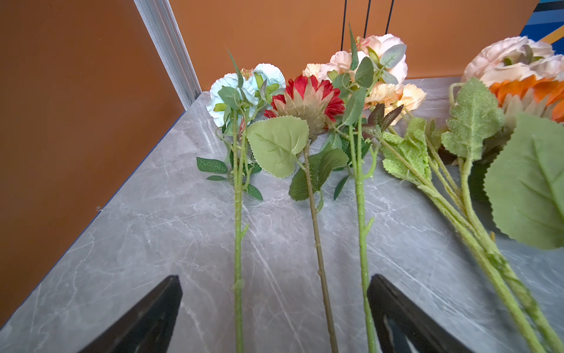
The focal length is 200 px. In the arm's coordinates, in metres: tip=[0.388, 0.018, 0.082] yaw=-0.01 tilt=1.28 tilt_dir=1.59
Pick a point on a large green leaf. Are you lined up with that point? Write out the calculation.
Large green leaf: pixel (474, 123)
Going straight down, the gripper lands at: (287, 322)
Offset right in the image: about 0.179 m
Offset up in the image: about 0.121 m
Image right, in the arm's axes = (cos(yaw), sin(yaw)) = (cos(-0.01), sin(-0.01)) = (1.000, -0.010)
Image up, in the arm's axes = (-sin(yaw), cos(yaw)) = (0.010, 1.000)
Move = offset right * image right + offset up * image up = 0.179 * (1.000, -0.010) + 0.121 * (0.010, 1.000) = (0.180, 0.119) m
Target = tip + move = (0.388, 0.018) + (0.180, 0.119) = (0.568, 0.137) m
Distance to move = sqrt(0.180^2 + 0.119^2) = 0.216 m
Lined up (within 0.02 m)? 0.216 >= 0.02, so no
